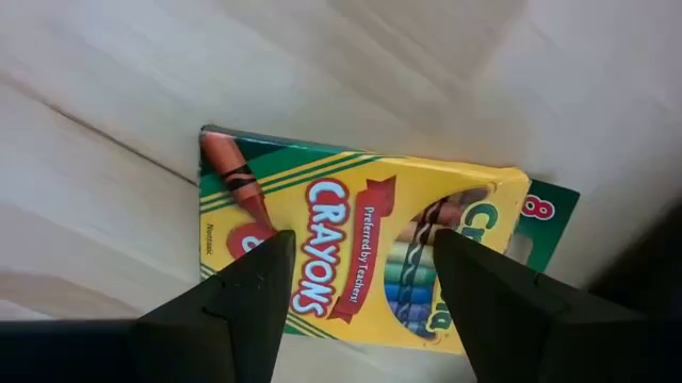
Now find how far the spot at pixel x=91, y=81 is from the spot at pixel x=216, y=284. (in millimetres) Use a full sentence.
In the real scene, the spot at pixel x=216, y=284 and the spot at pixel x=91, y=81 are separated by 70 mm, point to point.

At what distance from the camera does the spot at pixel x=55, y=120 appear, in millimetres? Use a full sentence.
From the viewpoint of this photo, the spot at pixel x=55, y=120 is 98 mm away.

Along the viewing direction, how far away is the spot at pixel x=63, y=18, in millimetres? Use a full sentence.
The depth at the spot at pixel x=63, y=18 is 88 mm.

